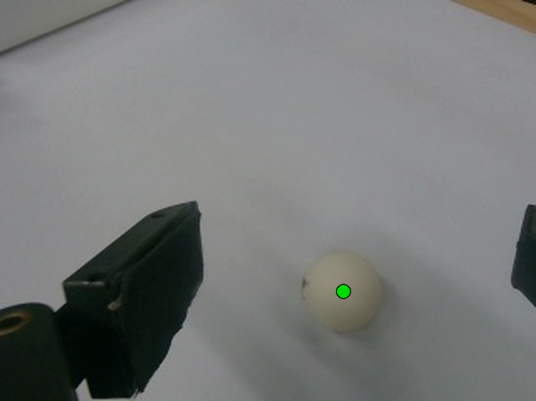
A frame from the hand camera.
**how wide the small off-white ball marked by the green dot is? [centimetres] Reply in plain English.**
I'd put it at 3.8 centimetres.

